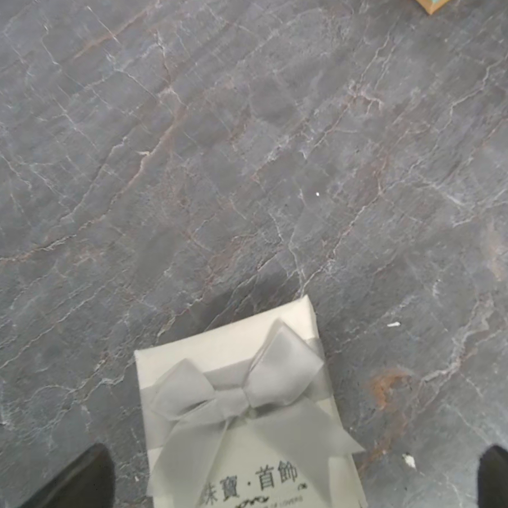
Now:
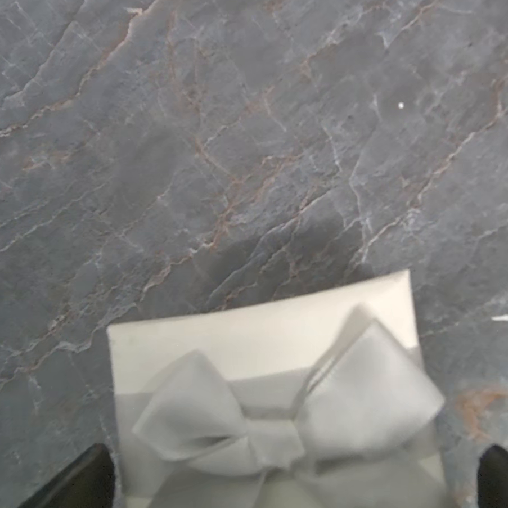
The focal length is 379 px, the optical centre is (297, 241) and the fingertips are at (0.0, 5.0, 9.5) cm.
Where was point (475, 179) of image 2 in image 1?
[368, 235]
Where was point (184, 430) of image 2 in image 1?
[179, 402]
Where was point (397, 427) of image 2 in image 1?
[298, 380]
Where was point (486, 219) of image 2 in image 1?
[377, 260]
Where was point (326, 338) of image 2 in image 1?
[260, 339]
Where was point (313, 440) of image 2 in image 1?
[252, 395]
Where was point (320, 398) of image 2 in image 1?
[256, 372]
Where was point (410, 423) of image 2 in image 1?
[305, 377]
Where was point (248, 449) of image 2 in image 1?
[217, 407]
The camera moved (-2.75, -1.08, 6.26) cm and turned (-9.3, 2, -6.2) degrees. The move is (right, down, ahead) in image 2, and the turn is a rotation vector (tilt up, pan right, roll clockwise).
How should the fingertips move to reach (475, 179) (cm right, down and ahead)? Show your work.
In image 1: (368, 235)
Lens distortion: small
With the camera's turn undone = (368, 235) rotated by (9.3, -2, 6.2) degrees = (359, 180)
Parallax in x = 359 - 475 = -116 px
Pixels from centre = 359 - 297 = 62 px
Depth = (focal length * move right - pixels from centre * move ahead) / parallax = (379 * (-2.75) - 62 * 6.26) / (-116) = (-1042.25 - 388.12) / (-116) = -1430.37 / (-116) = 12.3 cm
Right of the camera = (x - centre x) * depth / focal length = (475 - 297) * 12.3 / 379 = 5.8 cm
Down from the camera = (y - centre y) * depth / focal length = (179 - 241) * 12.3 / 379 = -2.0 cm
Offset = (right, down, depth) - fingertips = (5.8, -2.0, 12.3) - (0.0, 5.0, 9.5) = (5.8, -7.0, 2.8) cm
Would closing now pinch that exact spot? no
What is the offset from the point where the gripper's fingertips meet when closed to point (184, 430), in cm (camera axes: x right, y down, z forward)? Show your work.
In image 1: (179, 402)
Lens distortion: small
With the camera's turn undone = (179, 402) rotated by (9.3, -2, 6.2) degrees = (158, 322)
Parallax in y = 322 - 430 = -108 px
Pixels from centre = 322 - 241 = 81 px
Depth = (focal length * move down - pixels from centre * move ahead) / parallax = (379 * (-1.08) - 81 * 6.26) / (-108) = (-409.32 - 507.06) / (-108) = -916.38 / (-108) = 8.5 cm
Right of the camera ≈ -2.5 cm
Down from the camera ≈ 3.9 cm
Offset = (right, down, depth) - fingertips = (-2.5, 3.9, 8.5) - (0.0, 5.0, 9.5) = (-2.5, -1.1, -1.0) cm
Would closing now pinch that exact spot? maybe
